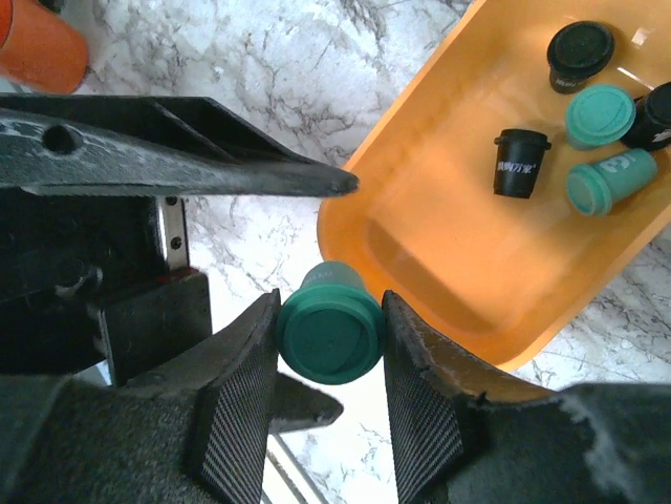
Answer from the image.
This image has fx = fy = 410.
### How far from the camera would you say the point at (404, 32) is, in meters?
0.336 meters

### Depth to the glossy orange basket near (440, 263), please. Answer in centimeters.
31.2 centimeters

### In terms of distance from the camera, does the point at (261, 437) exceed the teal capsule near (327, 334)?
No

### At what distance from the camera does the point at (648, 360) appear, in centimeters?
26.4 centimeters

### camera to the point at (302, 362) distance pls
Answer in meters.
0.124 meters

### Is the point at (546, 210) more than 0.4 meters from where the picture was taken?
No

